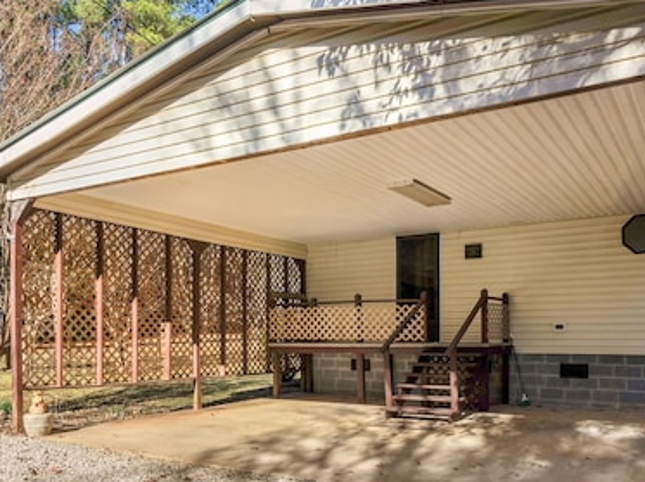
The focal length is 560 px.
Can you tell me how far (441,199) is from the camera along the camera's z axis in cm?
727

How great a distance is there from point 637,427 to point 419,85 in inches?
190

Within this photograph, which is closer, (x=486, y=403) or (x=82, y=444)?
(x=82, y=444)

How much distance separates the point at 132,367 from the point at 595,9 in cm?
665

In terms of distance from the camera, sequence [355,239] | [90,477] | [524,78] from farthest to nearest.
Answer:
[355,239]
[90,477]
[524,78]

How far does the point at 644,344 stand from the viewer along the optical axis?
25.1 ft

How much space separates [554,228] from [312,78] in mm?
5459

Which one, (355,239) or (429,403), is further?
(355,239)

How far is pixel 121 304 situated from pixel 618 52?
6.59m

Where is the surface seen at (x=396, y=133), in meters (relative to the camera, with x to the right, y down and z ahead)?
(0.64, -0.89, 4.90)

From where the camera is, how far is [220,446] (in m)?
5.56

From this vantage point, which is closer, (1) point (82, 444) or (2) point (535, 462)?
(2) point (535, 462)

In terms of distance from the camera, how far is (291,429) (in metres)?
6.51

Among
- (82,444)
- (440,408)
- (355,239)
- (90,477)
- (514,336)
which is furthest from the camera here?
(355,239)

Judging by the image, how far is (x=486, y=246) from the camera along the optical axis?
9.16 meters

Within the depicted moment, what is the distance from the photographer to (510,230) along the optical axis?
29.4 ft

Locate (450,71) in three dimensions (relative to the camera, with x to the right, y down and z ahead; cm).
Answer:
(90, -116, 404)

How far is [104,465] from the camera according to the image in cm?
490

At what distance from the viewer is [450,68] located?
4.04 m

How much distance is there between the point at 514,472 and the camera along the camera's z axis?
4330 millimetres

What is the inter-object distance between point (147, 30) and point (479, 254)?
11.4 metres

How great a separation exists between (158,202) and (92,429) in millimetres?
2960

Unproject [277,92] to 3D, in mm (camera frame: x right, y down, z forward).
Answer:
(-357, -1197, 4835)
